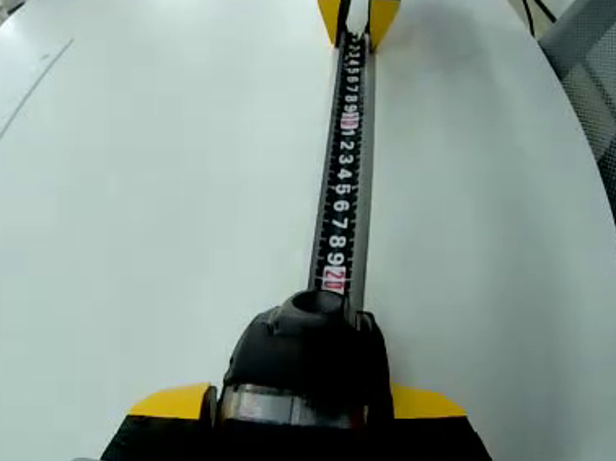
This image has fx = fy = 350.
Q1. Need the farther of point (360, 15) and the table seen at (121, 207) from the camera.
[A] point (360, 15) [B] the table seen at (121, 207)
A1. [A]

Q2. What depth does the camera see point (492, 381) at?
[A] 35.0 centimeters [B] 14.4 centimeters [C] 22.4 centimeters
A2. [B]

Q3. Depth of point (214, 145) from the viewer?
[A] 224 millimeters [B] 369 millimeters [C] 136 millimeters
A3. [A]

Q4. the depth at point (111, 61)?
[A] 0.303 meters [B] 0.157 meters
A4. [A]

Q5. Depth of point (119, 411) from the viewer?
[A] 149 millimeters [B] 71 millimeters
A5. [A]

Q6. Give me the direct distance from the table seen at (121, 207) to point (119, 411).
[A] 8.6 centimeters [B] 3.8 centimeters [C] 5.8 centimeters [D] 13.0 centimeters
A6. [D]

